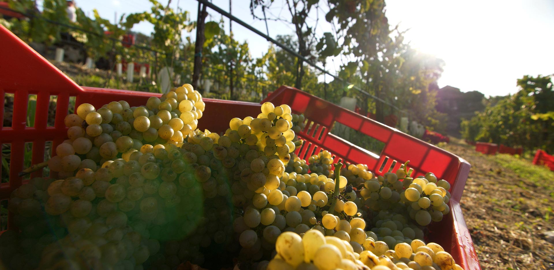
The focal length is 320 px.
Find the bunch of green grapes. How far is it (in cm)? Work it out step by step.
Pixel: (124, 129)
Edges: (48, 161), (203, 102)
Size in the image = sqrt((203 - 48)**2 + (161 - 102)**2) = 166 px
Real size ~ 16.4 cm
Depth = focal length * real size / size in the image = 320 * 16.4 / 166 = 31.6 cm
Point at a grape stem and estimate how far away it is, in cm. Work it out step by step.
Pixel: (336, 187)
Edges: (332, 213), (339, 162)
Size in the image = sqrt((339 - 332)**2 + (213 - 162)**2) = 51 px
Real size ~ 5.0 cm
Depth = focal length * real size / size in the image = 320 * 5.0 / 51 = 31.4 cm
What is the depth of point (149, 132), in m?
0.326
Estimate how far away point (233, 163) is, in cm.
28.7
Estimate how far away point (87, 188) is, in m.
0.248
